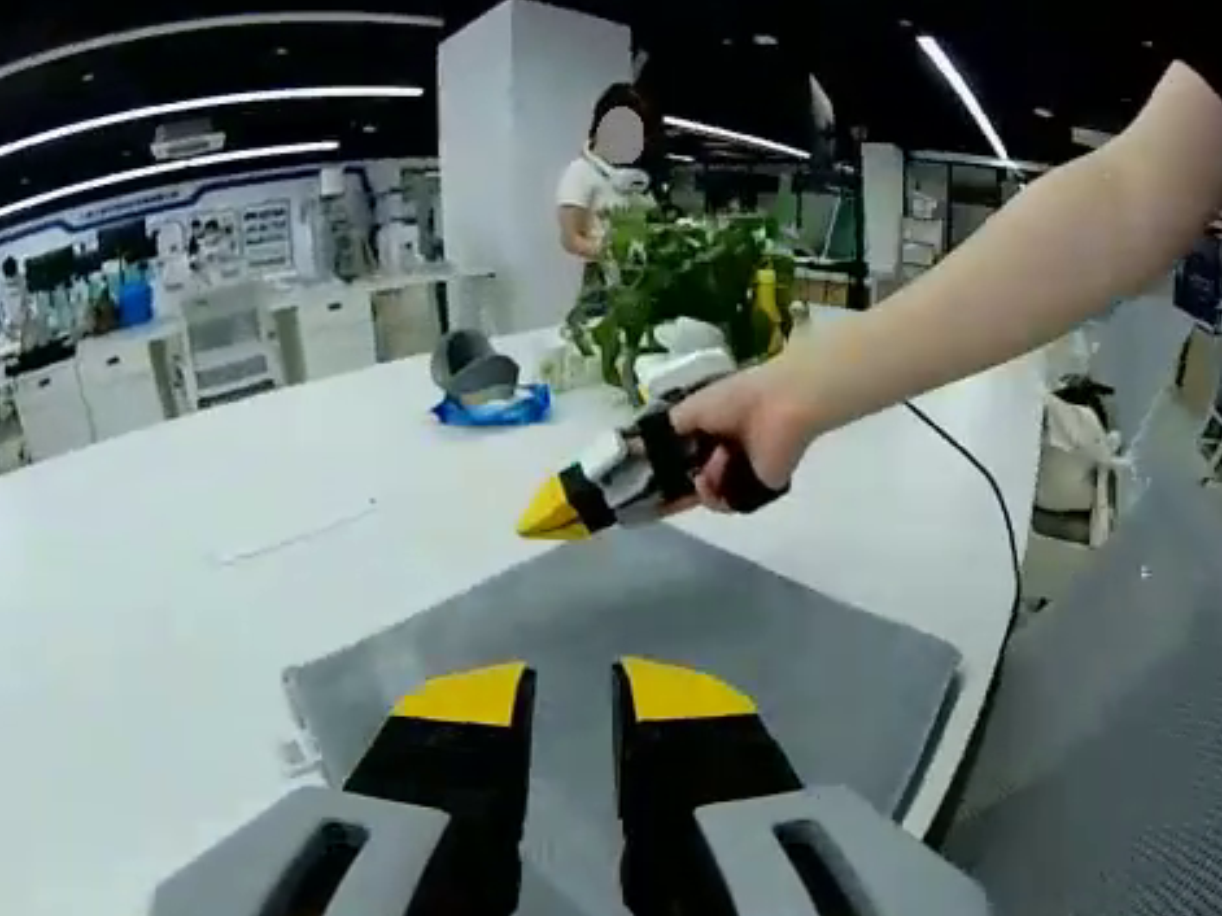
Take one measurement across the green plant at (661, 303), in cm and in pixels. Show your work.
Physical span ~ 34.3 cm
Opposite edges: (578, 300), (788, 310)
Span in pixels = sqrt((788 - 578)**2 + (310 - 300)**2) = 210 px
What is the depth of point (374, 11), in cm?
297.8
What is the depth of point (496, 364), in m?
0.76
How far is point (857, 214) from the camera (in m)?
1.85
